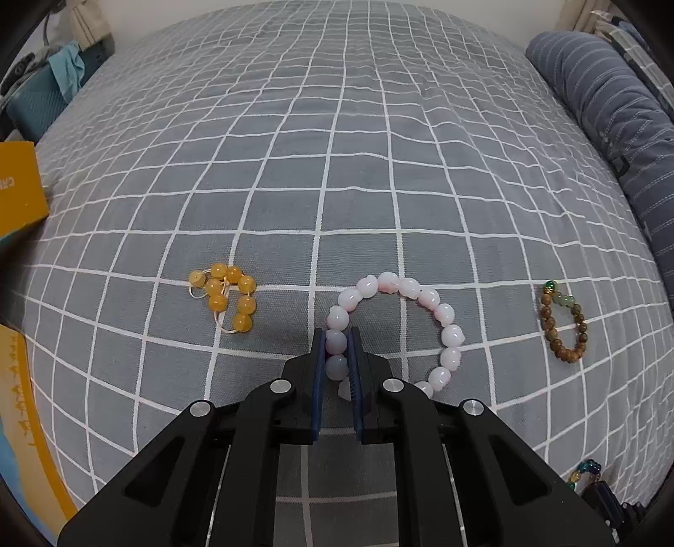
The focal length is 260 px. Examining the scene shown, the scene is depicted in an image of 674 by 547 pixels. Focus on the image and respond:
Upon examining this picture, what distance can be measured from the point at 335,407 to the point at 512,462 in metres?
0.08

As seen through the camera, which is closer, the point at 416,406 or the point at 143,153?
the point at 416,406

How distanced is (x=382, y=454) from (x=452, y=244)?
0.13 metres

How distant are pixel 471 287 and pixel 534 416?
0.10 m

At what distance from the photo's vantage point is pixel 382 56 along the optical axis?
31.6 cm

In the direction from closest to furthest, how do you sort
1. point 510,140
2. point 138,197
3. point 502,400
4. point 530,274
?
1. point 502,400
2. point 530,274
3. point 138,197
4. point 510,140

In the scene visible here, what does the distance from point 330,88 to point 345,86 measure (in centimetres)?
2.0

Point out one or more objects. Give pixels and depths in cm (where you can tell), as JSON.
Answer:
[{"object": "pink bead bracelet", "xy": [426, 297]}, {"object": "amber bead bracelet", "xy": [228, 295]}, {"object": "grey checked bedspread", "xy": [337, 168], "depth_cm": 18.2}, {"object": "orange box", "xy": [17, 189]}]

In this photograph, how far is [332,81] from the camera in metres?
0.26

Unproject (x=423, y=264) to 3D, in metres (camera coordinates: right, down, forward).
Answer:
(0.052, -0.007, 0.147)

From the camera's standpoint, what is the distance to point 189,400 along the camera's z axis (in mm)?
107

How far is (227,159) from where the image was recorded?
18.7 centimetres

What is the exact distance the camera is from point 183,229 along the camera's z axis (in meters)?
0.15

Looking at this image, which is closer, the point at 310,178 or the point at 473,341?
the point at 473,341

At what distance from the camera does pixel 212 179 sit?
176mm

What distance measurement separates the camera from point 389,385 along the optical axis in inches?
2.87

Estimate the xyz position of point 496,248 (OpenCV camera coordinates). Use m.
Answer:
(0.112, -0.019, 0.155)

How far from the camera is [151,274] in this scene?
0.14 meters
